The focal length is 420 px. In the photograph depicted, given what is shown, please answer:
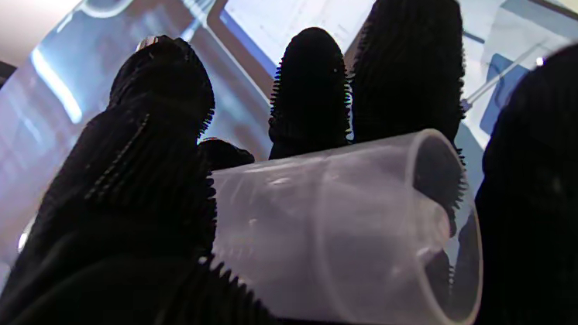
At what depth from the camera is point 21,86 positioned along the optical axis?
1.06 metres

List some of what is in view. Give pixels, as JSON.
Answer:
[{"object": "tube", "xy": [345, 236]}]

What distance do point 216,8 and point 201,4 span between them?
0.04 metres

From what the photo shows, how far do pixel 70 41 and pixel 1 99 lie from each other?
0.891ft

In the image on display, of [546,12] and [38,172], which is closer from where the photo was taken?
[546,12]

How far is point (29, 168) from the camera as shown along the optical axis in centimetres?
96.7

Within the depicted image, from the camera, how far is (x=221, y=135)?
767 mm

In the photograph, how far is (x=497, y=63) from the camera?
59.0 centimetres

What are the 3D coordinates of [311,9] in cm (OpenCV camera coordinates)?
(4.1, -27.7, 75.2)

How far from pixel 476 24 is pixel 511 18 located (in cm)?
4.6

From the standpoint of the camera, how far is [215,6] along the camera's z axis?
0.86 m

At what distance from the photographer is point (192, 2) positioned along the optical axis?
0.89 m

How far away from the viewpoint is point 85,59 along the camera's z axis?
38.52 inches

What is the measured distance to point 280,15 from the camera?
0.78 m

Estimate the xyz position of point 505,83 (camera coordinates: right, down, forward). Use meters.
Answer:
(0.294, -0.108, 0.578)

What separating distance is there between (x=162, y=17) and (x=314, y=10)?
1.196 feet
